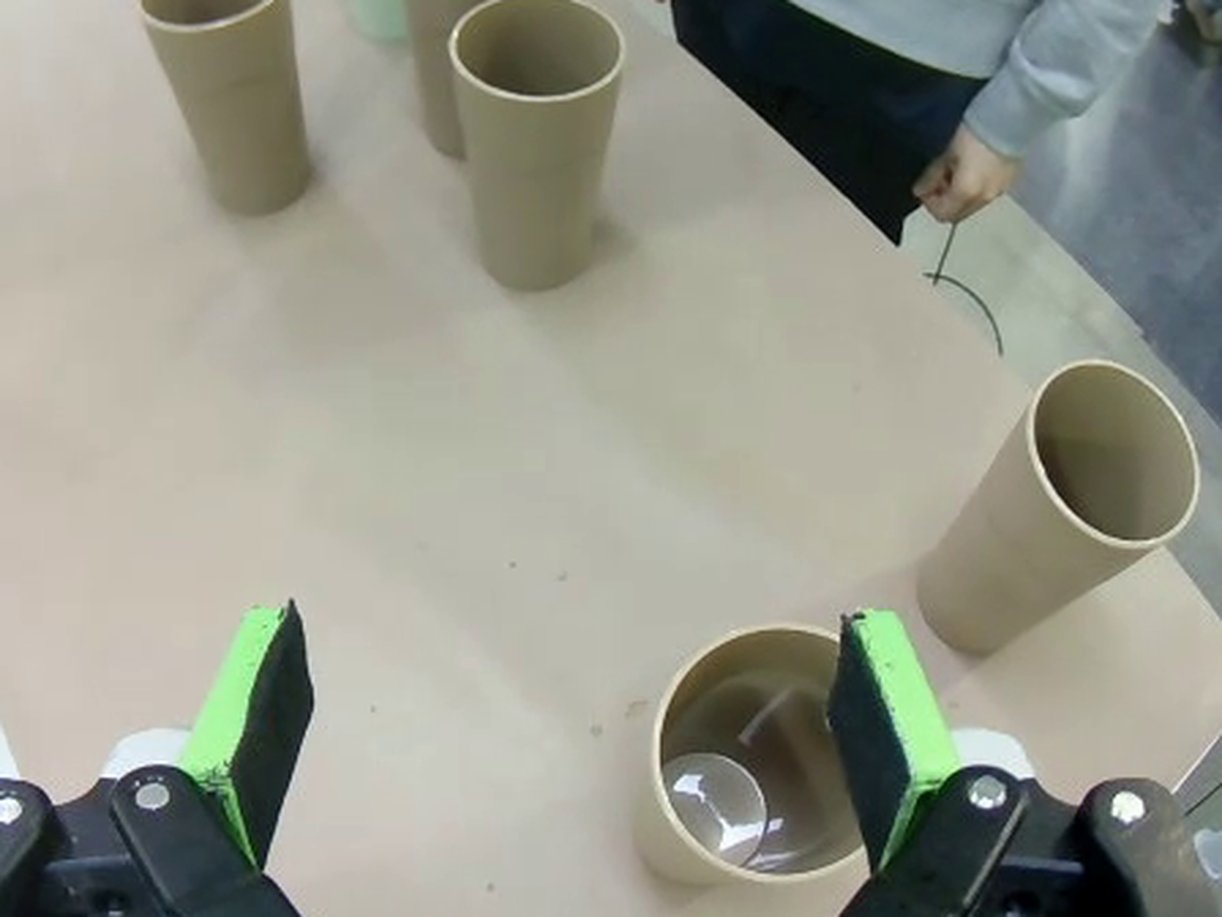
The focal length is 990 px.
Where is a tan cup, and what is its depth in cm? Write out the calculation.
Pixel: (535, 58)
Endpoints: (467, 140), (606, 140)
Apparent span = 606 - 467 = 139 px
Physical span ~ 7.1 cm
Distance = focal length * physical span / apparent span = 990 * 7.1 / 139 = 50.6 cm
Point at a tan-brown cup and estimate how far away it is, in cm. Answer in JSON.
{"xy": [1013, 577], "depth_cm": 38.9}
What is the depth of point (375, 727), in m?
0.45
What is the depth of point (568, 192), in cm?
51.9
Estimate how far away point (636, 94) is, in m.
0.69
